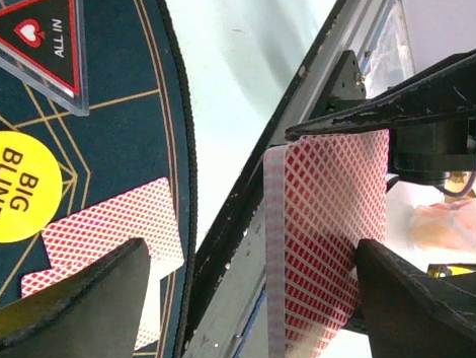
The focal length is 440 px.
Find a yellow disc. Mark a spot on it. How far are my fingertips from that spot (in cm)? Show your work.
Where the fingertips would meet: at (248, 245), depth ≈ 14.9 cm
Yellow disc: at (3, 174), depth ≈ 19.3 cm
Ahead = object depth − fingertip depth = 19.3 − 14.9 = 4.4 cm
Right of the fingertips ≈ -11.0 cm
Down from the fingertips ≈ -2.6 cm
Total distance = √(ahead² + right² + down²) = √(4.4² + (-11.0)² + (-2.6)²) = 12.1 cm
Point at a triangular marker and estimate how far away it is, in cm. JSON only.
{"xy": [20, 25], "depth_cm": 19.1}
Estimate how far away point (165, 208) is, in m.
0.281
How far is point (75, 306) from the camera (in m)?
0.089
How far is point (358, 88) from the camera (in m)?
0.511
